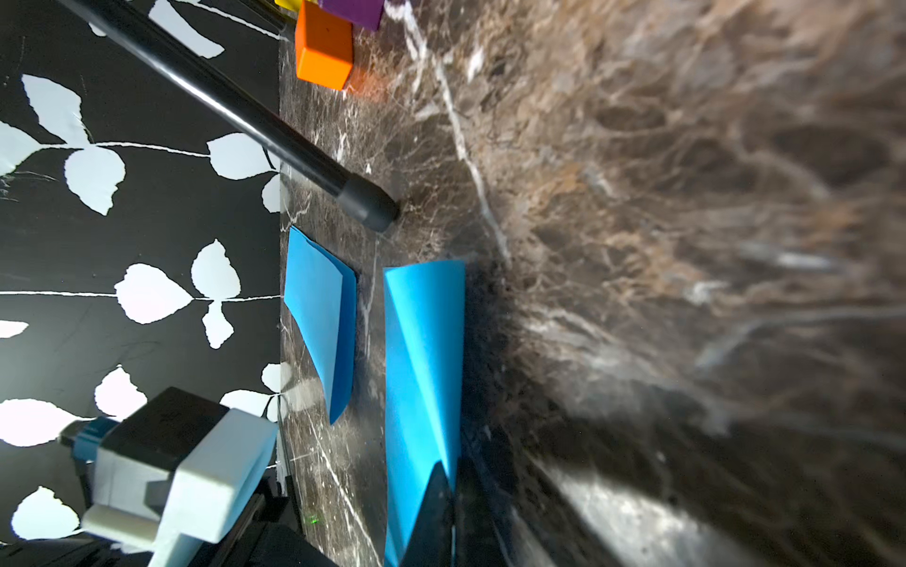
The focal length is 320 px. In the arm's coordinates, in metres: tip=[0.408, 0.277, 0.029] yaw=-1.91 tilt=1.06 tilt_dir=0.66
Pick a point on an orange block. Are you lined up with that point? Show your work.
Orange block: at (322, 30)
Going straight down, the gripper lands at: (486, 459)
Error right in the picture ≈ -0.116 m
Error up in the picture ≈ 0.198 m
Picture right, in the arm's axes = (cos(yaw), sin(yaw)) = (cos(-1.91), sin(-1.91)) = (-0.333, -0.943)
Picture up, in the arm's axes = (-sin(yaw), cos(yaw)) = (0.943, -0.333)
Move = error right * picture right + error up * picture up = -0.116 * (-0.333, -0.943) + 0.198 * (0.943, -0.333) = (0.225, 0.043) m
Goal = tip + move = (0.408, 0.277) + (0.225, 0.043) = (0.633, 0.320) m
Length of the move = sqrt(0.225^2 + 0.043^2) = 0.229 m
Lined up (within 0.02 m)? 0.229 >= 0.02, so no
